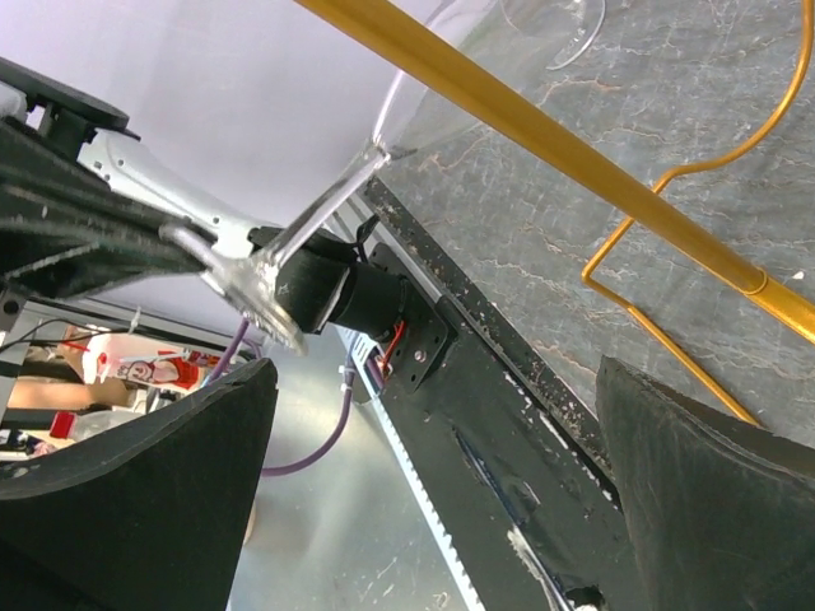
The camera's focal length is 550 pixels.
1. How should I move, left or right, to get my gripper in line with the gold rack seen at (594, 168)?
Right.
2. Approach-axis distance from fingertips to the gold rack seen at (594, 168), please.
47 mm.
